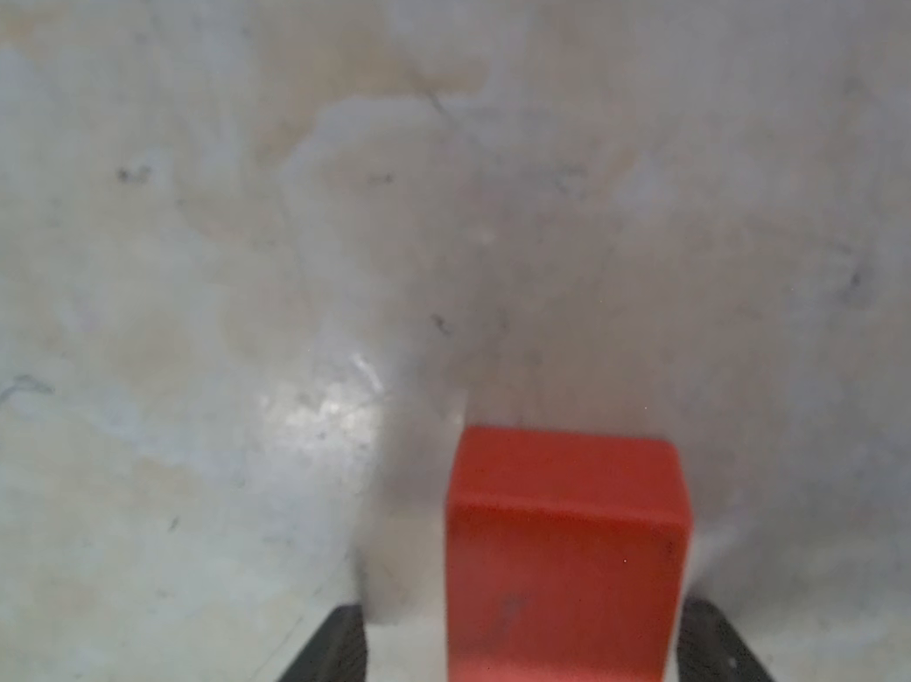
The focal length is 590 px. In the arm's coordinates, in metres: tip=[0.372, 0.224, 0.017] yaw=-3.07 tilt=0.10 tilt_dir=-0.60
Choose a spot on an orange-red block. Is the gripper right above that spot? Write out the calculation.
Orange-red block: at (567, 588)
Spot straight below the gripper: (532, 608)
Gap right in the image ≈ 0.006 m
Gap up in the image ≈ 0.024 m
Image right, in the arm's axes = (cos(yaw), sin(yaw)) = (cos(-3.07), sin(-3.07)) = (-0.997, -0.072)
Image up, in the arm's axes = (-sin(yaw), cos(yaw)) = (0.072, -0.997)
Move = gap right · image right + gap up · image up = 0.006 · (-0.997, -0.072) + 0.024 · (0.072, -0.997) = (-0.004, -0.024) m
New position = tip + move = (0.372, 0.224) + (-0.004, -0.024) = (0.368, 0.200) m
Distance to move = √((-0.004)² + (-0.024)²) = 0.024 m
Lined up (within 0.02 m)? 0.024 ≥ 0.02, so no
